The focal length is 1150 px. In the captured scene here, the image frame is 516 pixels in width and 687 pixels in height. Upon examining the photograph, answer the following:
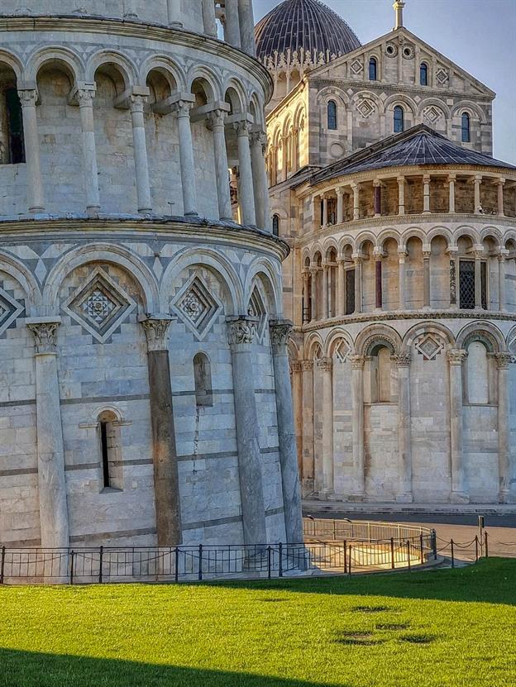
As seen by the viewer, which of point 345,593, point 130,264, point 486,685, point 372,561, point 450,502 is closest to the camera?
point 486,685

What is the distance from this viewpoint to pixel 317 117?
59188 millimetres

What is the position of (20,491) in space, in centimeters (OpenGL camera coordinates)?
(-534, -332, -2581)

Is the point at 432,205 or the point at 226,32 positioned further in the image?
the point at 432,205

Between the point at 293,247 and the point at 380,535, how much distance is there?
2358 centimetres

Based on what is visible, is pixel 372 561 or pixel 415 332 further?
pixel 415 332

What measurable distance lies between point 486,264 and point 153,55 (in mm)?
27356

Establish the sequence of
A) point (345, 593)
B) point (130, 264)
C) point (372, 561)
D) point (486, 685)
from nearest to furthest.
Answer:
1. point (486, 685)
2. point (345, 593)
3. point (130, 264)
4. point (372, 561)

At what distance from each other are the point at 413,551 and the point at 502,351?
855 inches

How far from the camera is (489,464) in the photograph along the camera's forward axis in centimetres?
5028

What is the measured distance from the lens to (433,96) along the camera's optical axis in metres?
60.9

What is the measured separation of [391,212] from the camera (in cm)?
5212

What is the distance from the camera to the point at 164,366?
87.9ft

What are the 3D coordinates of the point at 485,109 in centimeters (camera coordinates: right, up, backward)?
(1233, 1266, -6222)

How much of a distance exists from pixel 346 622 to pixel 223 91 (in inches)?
637

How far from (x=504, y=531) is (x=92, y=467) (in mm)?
19158

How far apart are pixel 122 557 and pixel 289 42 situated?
169ft

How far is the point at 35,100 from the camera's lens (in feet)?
88.5

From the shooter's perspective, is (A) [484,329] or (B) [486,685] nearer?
(B) [486,685]

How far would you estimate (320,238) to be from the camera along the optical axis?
54.7 m

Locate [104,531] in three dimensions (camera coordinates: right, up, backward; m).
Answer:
(-3.48, -4.27, -26.06)

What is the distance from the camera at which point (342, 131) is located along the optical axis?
196 ft

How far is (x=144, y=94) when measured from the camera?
27641 millimetres
